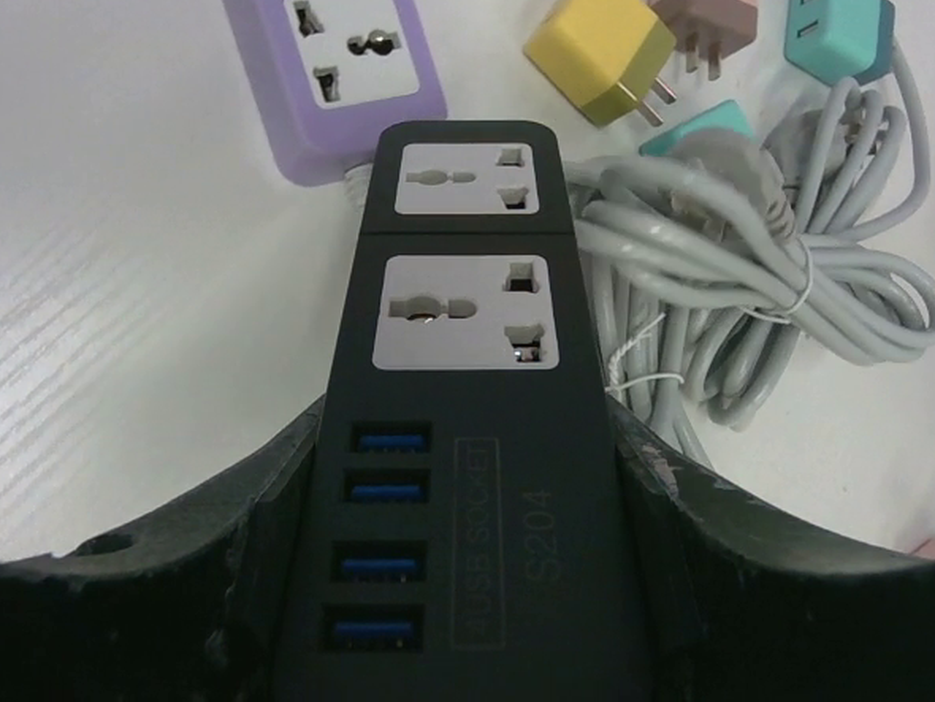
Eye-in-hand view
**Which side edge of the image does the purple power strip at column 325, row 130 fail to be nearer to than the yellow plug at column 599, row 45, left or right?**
right

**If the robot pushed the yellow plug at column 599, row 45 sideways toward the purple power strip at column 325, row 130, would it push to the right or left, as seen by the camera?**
left

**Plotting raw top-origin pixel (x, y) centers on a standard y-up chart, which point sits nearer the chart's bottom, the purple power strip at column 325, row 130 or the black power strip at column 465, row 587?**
the purple power strip

